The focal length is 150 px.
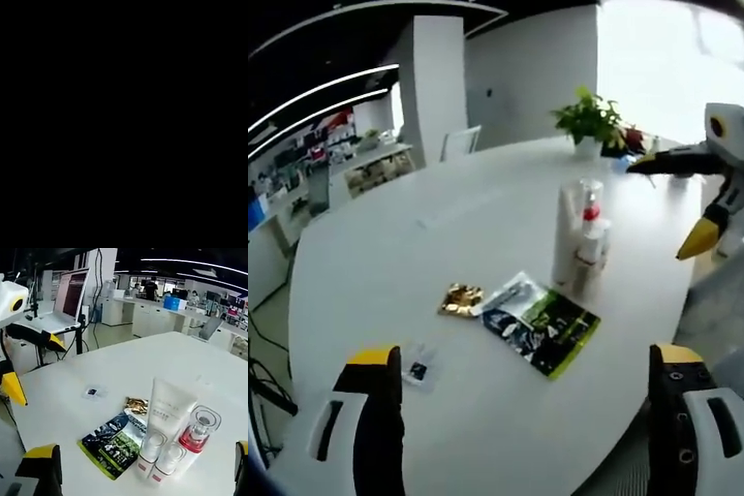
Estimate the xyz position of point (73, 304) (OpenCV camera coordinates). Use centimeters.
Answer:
(-22.7, -28.7, 58.6)

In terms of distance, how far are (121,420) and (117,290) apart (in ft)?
12.196

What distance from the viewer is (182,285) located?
4773mm

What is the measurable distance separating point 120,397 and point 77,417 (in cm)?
13.7

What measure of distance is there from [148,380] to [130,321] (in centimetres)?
357.5

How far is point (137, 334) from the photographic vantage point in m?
3.208

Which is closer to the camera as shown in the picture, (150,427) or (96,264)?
(150,427)

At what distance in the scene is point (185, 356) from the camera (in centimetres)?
72.1

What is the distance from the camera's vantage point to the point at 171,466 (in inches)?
6.40

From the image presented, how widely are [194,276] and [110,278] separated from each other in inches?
129.90

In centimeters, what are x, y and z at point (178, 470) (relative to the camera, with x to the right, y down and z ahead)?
(8.1, 15.7, 19.3)

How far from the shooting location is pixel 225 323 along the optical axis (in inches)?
97.88

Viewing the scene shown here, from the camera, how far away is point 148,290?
14.885 feet

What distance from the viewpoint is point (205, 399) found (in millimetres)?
432

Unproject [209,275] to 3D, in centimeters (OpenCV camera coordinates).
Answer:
(295.4, -366.1, 410.4)

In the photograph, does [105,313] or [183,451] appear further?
[105,313]

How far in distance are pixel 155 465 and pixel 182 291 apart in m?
5.742

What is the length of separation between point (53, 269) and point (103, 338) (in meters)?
3.632

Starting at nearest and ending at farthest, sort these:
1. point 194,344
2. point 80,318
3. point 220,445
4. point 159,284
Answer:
1. point 220,445
2. point 80,318
3. point 194,344
4. point 159,284

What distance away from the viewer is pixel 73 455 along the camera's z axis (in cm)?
26.2

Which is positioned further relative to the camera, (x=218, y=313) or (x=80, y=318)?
(x=218, y=313)

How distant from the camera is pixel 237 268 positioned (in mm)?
2673

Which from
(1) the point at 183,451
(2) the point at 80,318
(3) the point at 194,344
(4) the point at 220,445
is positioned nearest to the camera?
(1) the point at 183,451
